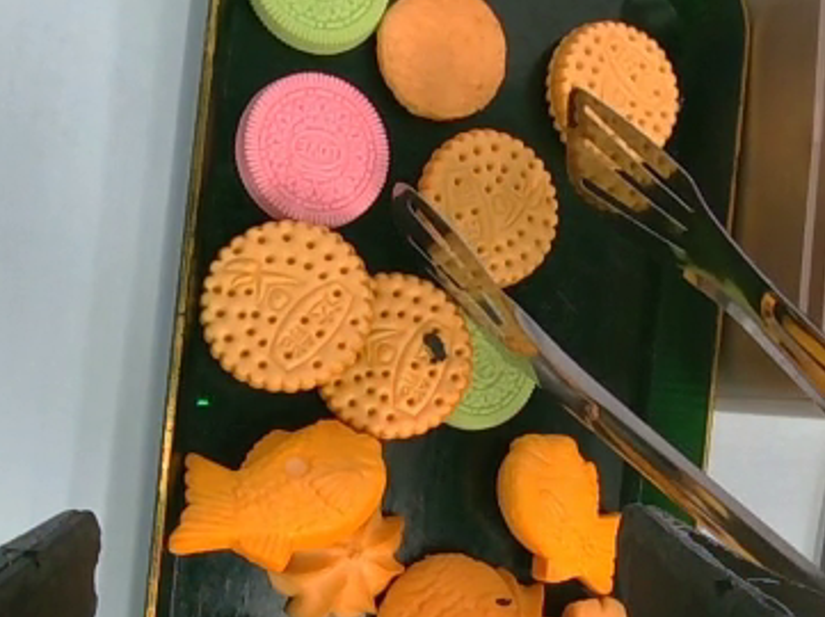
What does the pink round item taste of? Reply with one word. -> Unknown
how much left or right till im lined up with the cookies at (x=405, y=359)
Tell me briefly. -> It comes to 1.4 centimeters right.
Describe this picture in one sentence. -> A dark tray holds round cookies in tan, pink and green along with orange fish-shaped pieces, with metal tongs reaching over it and dark gripper fingers at the lower corners.
How far are you from the tray at (x=439, y=497)? Measure from the fingertips. Tell me briefly. -> Around 14.0 centimeters to the tray at (x=439, y=497).
how far ahead along the gripper direction is the cookies at (x=405, y=359)
Tell me briefly. -> Around 9.8 centimeters forward.
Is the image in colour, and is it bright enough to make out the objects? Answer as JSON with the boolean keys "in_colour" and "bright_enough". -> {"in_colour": true, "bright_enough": true}
